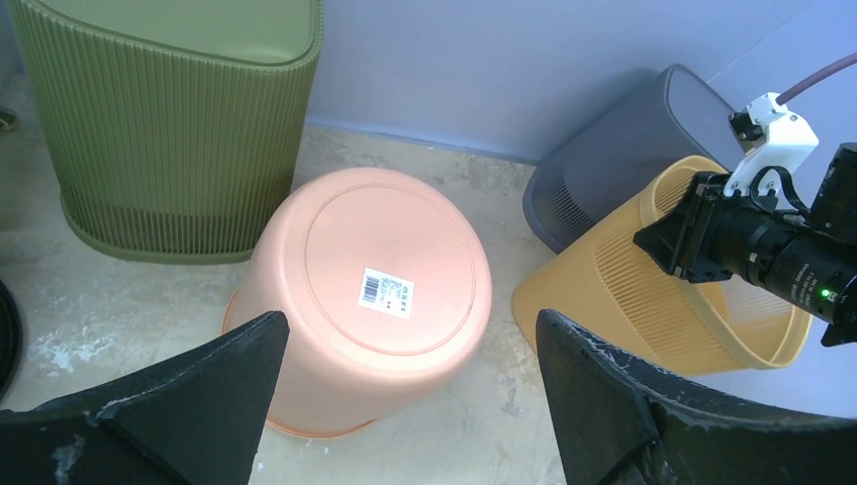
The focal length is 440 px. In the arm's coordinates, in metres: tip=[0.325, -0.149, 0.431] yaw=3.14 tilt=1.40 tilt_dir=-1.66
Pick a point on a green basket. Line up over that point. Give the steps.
Green basket: pixel (171, 80)
Where the gripper would land: (252, 443)
Error right in the picture ≈ -0.128 m
Error up in the picture ≈ 0.198 m
Picture right, in the arm's axes = (cos(yaw), sin(yaw)) = (cos(3.14), sin(3.14)) = (-1.000, 0.002)
Picture up, in the arm's axes = (-sin(yaw), cos(yaw)) = (-0.002, -1.000)
Move = error right × picture right + error up × picture up = -0.128 × (-1.000, 0.002) + 0.198 × (-0.002, -1.000) = (0.128, -0.198) m
Goal = tip + move = (0.325, -0.149) + (0.128, -0.198) = (0.453, -0.347) m
Distance to move = √(0.128² + (-0.198)²) = 0.236 m
Lined up before moving (within 0.02 m)? 0.236 ≥ 0.02, so no
